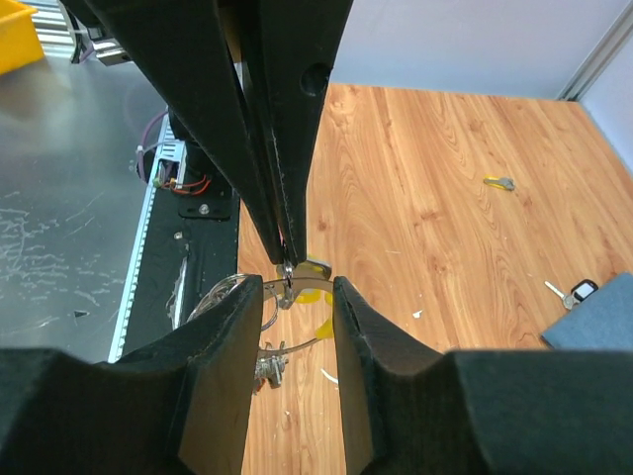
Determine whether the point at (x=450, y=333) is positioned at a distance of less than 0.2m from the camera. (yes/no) no
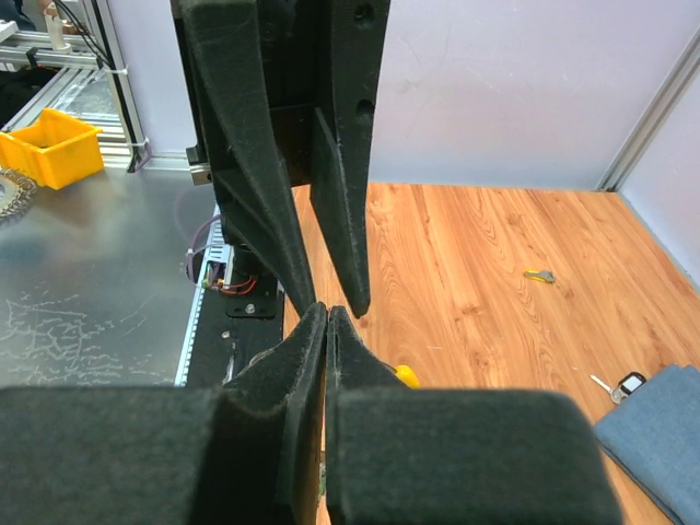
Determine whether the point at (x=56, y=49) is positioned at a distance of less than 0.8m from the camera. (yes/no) no
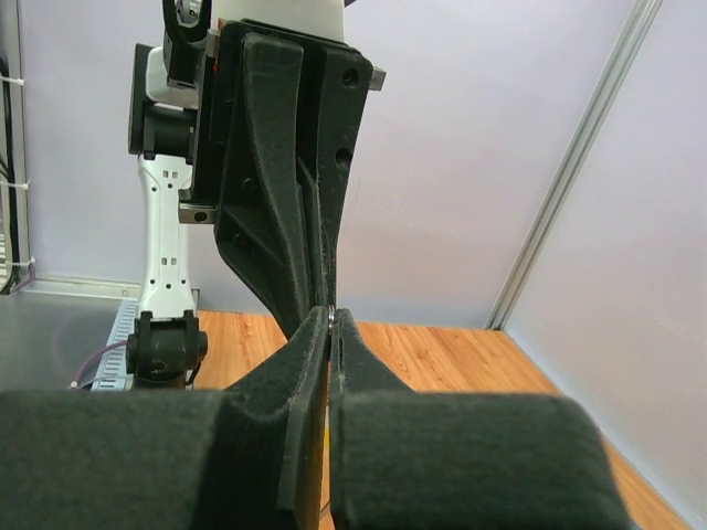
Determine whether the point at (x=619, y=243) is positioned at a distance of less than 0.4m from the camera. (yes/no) no
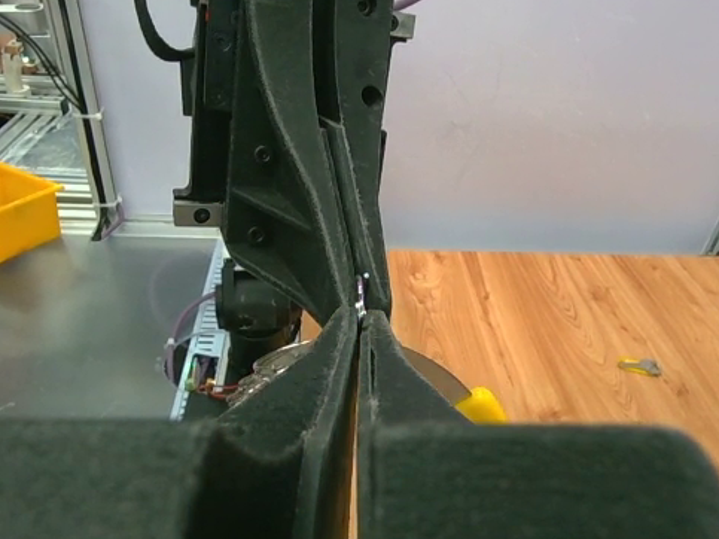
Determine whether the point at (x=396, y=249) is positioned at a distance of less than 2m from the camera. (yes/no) yes
